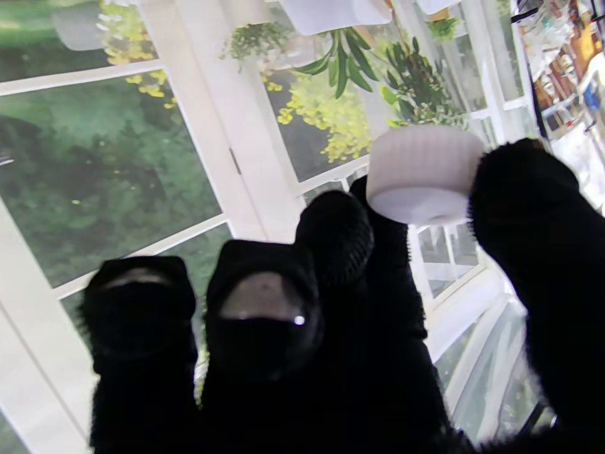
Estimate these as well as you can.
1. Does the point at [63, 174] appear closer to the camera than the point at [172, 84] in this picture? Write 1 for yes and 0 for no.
1
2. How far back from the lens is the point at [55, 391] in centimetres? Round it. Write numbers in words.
thirty-five centimetres
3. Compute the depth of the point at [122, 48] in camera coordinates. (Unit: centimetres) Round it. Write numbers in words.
forty centimetres
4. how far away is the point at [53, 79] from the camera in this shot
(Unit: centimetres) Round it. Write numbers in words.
thirty-six centimetres
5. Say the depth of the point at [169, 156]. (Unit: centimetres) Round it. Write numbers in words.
forty-three centimetres
